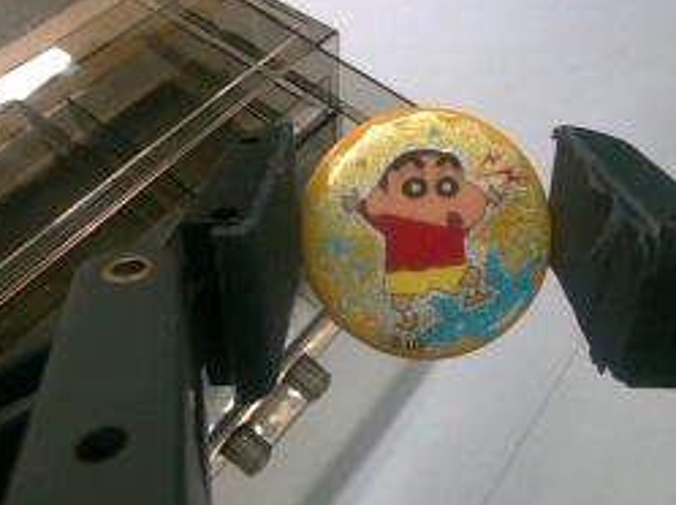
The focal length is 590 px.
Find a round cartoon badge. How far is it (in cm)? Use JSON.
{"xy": [427, 207], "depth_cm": 9.2}
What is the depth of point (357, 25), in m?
0.384
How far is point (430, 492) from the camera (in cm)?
23.0
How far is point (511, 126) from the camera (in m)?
0.339
